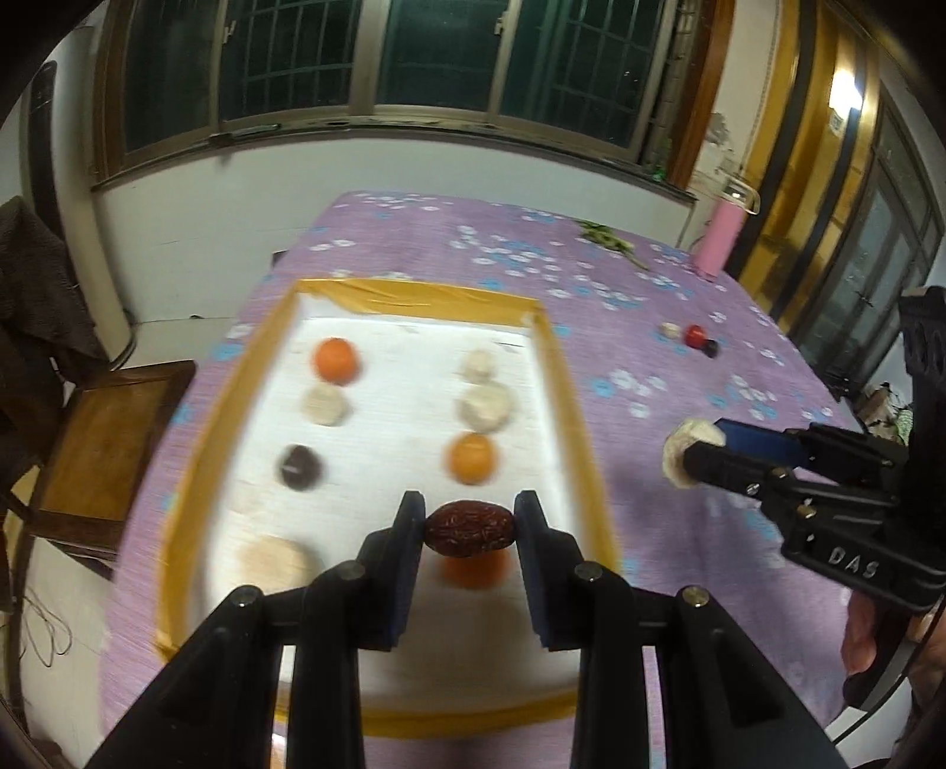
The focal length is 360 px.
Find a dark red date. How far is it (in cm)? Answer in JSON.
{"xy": [461, 530], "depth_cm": 11.1}
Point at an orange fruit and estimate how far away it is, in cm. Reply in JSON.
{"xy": [336, 361], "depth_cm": 24.7}
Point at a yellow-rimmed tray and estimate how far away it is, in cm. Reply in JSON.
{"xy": [467, 668], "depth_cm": 14.7}
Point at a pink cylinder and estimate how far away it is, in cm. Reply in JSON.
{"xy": [710, 255], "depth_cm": 57.6}
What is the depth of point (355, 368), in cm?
26.2
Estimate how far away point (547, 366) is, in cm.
28.5
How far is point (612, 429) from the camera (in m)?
0.28
